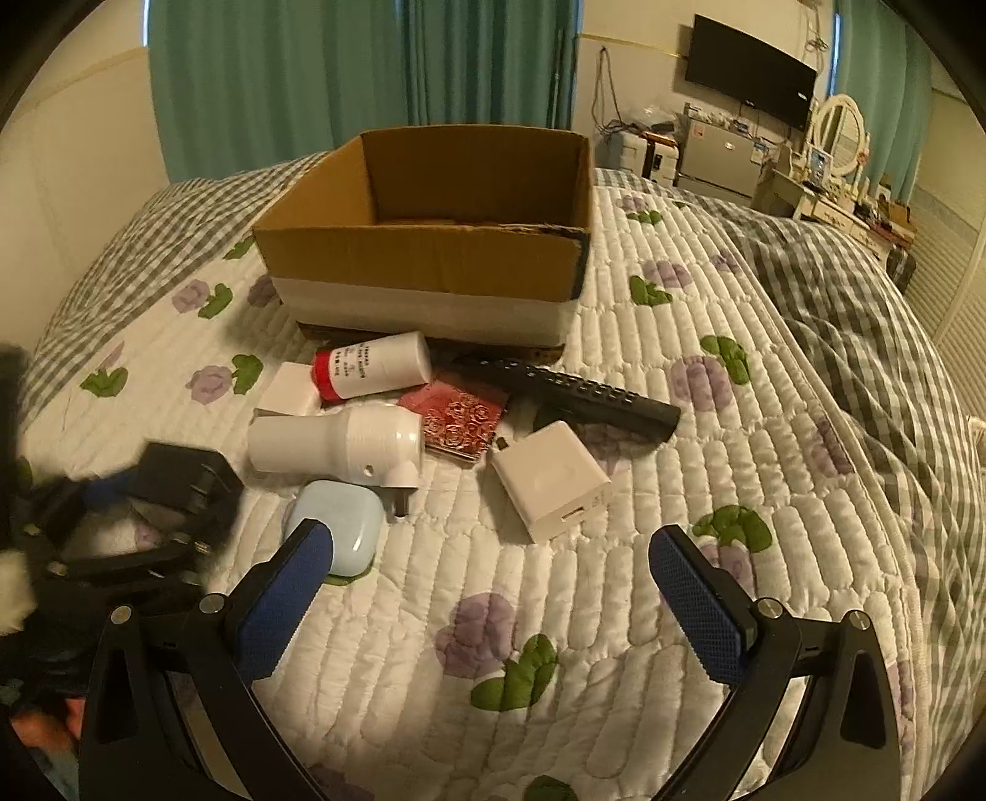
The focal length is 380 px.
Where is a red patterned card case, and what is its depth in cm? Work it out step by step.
Pixel: (460, 419)
Opposite edges: (397, 402), (495, 429)
Span in the image = sqrt((495 - 397)^2 + (429 - 402)^2) = 102 px
Real span: about 6.7 cm
Depth = focal length * real span / span in the image = 380 * 6.7 / 102 = 25.0 cm
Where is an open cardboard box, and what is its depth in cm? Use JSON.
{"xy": [432, 265], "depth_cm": 20.1}
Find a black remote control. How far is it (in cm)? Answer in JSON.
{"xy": [574, 395], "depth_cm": 22.3}
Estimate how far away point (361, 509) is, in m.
0.184
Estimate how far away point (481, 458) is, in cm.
22.9
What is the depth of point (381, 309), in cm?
23.6
